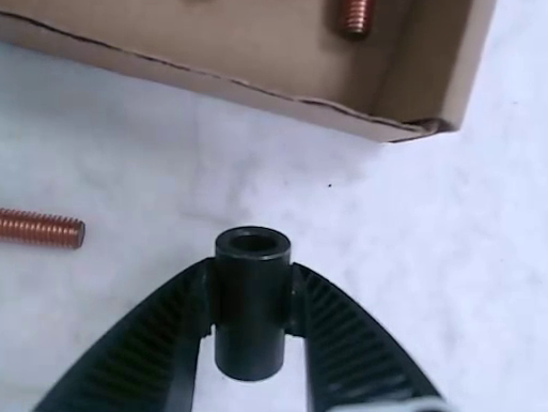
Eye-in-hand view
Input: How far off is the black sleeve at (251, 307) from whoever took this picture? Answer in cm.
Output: 12.3cm.
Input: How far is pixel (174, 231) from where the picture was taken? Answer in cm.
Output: 15.1cm.
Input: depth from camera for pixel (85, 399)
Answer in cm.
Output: 8.6cm.
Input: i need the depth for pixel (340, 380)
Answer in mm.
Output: 90mm.
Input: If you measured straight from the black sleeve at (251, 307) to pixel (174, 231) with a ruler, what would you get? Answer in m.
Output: 0.042m.
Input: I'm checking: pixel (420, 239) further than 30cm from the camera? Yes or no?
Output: No.
